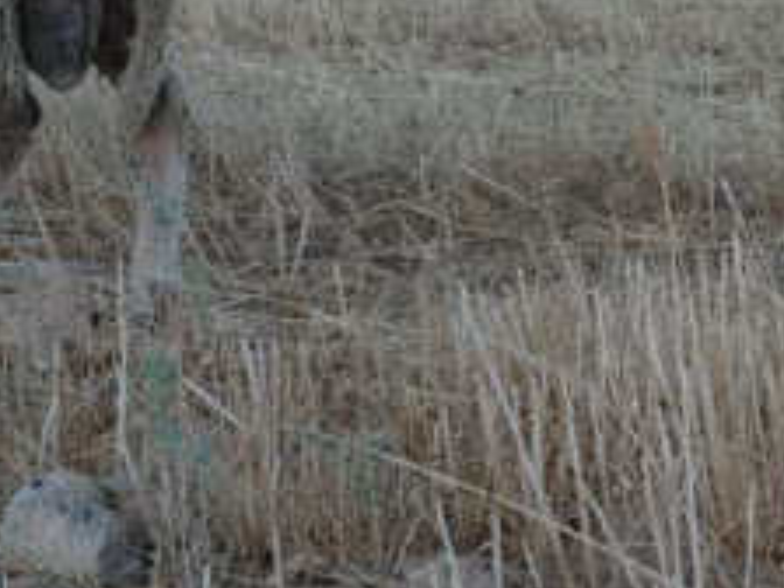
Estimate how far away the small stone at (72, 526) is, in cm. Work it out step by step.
Opposite edges: (0, 533), (141, 534)
Real span ≈ 20.1 cm
Span in pixels = sqrt((141 - 0)^2 + (534 - 533)^2) = 141 px
Focal length ≈ 2090 px
Depth = focal length * real span / span in pixels = 2090 * 20.1 / 141 = 297.9 cm
